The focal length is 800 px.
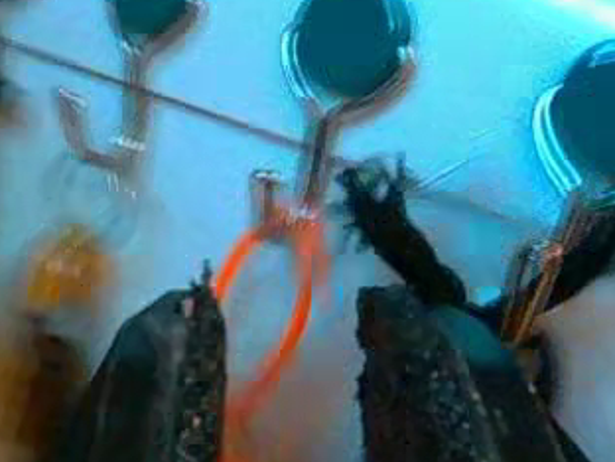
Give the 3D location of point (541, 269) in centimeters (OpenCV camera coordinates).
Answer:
(3.3, 0.5, 11.9)

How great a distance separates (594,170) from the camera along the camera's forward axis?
11.9 cm

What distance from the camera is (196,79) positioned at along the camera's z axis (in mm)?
151

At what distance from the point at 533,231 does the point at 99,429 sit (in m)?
0.072

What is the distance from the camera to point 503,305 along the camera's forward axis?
4.78 inches

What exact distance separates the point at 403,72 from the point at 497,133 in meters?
0.019

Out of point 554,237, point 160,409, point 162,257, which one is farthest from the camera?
point 162,257

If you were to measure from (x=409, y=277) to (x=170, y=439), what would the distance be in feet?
0.196

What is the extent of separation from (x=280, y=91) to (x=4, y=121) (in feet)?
0.226

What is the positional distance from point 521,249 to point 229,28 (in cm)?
6.7

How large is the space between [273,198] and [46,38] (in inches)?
2.62

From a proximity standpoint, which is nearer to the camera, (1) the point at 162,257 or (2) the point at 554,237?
(2) the point at 554,237

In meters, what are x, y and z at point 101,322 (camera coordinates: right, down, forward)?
(-0.042, 0.018, 0.158)

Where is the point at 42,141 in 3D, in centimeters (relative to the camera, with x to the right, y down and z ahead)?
(-5.8, -1.9, 16.8)

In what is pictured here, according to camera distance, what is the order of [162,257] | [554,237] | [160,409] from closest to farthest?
[160,409] < [554,237] < [162,257]

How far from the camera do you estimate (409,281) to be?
128 millimetres

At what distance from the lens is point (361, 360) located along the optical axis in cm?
13.2

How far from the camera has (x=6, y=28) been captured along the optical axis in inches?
6.79

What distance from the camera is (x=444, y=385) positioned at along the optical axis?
8.4 cm

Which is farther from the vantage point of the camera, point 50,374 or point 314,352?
point 50,374

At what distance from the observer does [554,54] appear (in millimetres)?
124

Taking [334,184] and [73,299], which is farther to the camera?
[73,299]

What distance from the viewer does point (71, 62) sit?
0.165m
